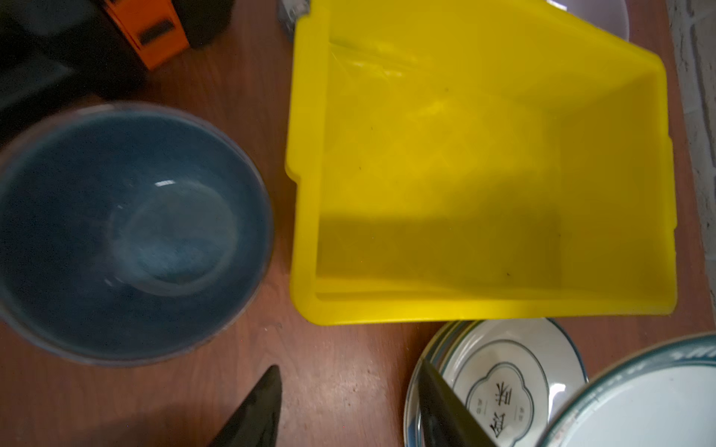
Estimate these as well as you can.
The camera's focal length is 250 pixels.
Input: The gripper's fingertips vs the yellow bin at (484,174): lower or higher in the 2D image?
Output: lower
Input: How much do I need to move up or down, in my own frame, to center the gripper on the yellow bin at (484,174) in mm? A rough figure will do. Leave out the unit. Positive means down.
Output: -12
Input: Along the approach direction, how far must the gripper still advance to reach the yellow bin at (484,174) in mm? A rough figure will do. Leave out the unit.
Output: 232
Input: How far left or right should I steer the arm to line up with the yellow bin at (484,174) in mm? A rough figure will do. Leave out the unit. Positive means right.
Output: 160
